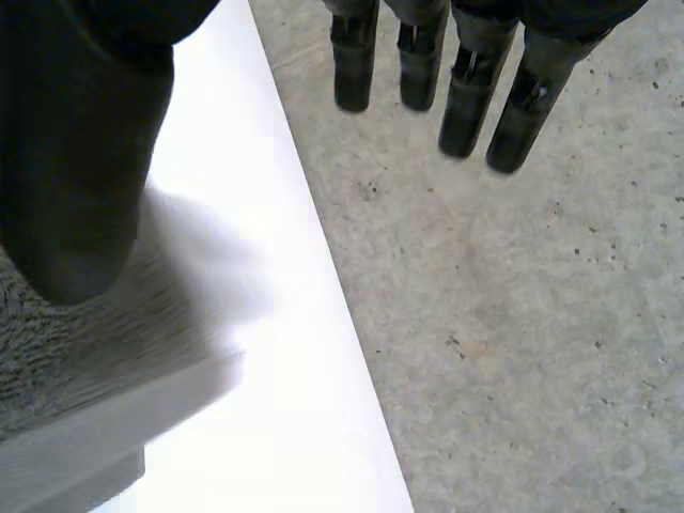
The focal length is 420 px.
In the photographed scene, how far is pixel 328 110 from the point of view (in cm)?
53.9

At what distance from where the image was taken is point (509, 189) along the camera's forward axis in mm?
470

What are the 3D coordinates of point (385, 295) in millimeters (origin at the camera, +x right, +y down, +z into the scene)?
(57, 51, 508)

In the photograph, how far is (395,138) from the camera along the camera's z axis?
51.1cm

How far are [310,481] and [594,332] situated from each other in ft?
1.067

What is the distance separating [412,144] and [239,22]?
0.838ft

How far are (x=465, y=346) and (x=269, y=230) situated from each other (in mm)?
256

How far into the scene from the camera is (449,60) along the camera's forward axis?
495mm

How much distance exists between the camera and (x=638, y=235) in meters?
0.431

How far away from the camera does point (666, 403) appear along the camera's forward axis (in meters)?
0.418

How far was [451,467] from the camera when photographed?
0.477 metres

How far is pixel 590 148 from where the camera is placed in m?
0.447

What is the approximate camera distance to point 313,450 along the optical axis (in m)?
0.355

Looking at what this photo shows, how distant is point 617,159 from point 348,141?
0.297 metres

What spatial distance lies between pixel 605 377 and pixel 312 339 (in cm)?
30.8

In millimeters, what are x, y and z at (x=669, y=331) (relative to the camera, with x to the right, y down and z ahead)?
(334, 79, 420)

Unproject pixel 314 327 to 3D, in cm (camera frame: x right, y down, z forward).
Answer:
(-2.4, 7.6, 43.0)

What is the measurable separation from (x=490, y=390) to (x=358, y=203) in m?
0.264
